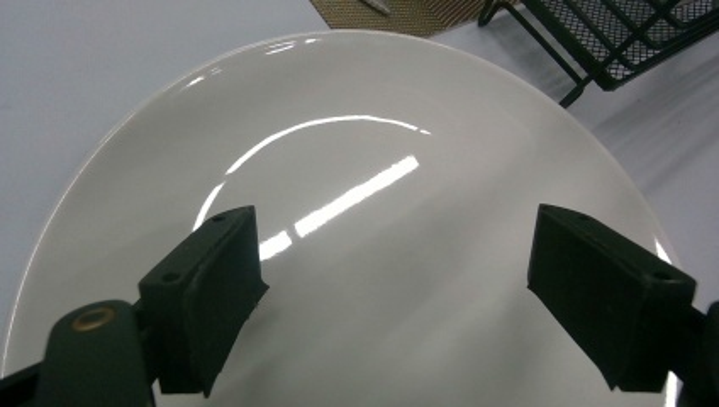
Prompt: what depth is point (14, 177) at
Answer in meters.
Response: 0.129 m

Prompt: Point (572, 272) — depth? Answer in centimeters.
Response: 8.4 cm

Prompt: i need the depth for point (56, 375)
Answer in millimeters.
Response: 48 mm

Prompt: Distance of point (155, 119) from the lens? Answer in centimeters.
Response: 12.1 cm

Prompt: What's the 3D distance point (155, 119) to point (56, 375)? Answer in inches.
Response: 3.7 in

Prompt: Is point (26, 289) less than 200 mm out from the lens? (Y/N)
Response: Y

